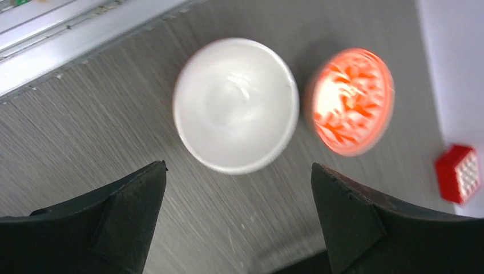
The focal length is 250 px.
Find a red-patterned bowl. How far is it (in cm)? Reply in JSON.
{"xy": [350, 102], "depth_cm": 31.6}
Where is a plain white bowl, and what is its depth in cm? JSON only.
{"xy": [235, 104], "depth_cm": 26.6}
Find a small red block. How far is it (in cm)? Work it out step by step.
Pixel: (457, 173)
Endpoints: (453, 144), (461, 204)
Size in the image = √((461 - 453)² + (204 - 144)²) = 61 px
Actual size ≈ 11.4 cm
Distance = focal length × actual size / size in the image = 250 × 11.4 / 61 = 46.7 cm
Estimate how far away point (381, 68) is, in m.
0.282
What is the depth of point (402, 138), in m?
0.405
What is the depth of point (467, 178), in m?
0.451
